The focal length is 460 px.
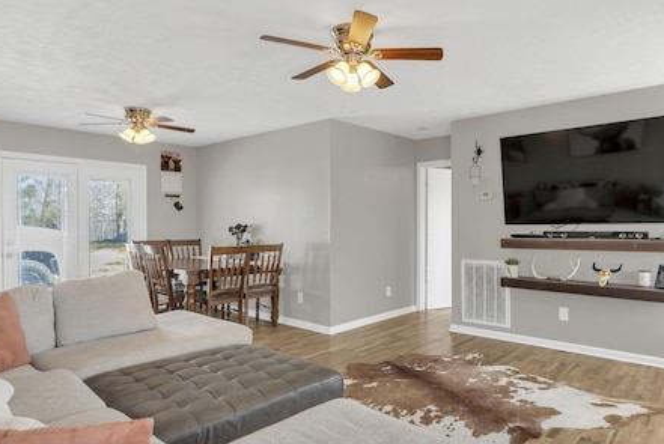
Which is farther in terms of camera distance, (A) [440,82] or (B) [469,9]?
(A) [440,82]

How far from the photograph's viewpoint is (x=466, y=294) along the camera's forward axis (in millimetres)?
4785

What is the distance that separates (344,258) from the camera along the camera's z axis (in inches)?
205

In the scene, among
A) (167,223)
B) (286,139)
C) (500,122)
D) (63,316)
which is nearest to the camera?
(63,316)

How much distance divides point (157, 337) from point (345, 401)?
4.87 feet

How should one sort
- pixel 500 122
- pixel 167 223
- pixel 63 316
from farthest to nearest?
pixel 167 223 → pixel 500 122 → pixel 63 316

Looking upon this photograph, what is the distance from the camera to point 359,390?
3256 mm

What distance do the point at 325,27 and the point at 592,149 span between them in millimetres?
2640

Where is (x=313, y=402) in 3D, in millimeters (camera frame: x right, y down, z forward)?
(-81, 908, 2283)

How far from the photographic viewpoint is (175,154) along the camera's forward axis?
6.89 metres

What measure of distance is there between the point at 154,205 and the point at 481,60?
5034mm

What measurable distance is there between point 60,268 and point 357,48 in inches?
200

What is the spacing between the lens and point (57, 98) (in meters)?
4.50

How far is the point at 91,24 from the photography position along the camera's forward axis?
2860mm

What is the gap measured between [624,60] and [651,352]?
2396 millimetres

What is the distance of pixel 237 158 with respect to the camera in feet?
21.0

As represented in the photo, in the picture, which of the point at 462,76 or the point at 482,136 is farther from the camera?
the point at 482,136

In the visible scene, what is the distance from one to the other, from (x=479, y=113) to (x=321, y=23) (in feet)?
8.20

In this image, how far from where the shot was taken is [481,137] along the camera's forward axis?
185 inches

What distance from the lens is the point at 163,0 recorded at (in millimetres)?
2518

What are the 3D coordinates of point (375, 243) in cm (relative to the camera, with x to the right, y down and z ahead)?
(56, 26, 558)

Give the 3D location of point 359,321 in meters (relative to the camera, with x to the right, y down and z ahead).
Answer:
(0.34, 1.18, 5.33)

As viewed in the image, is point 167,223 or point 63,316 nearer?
point 63,316
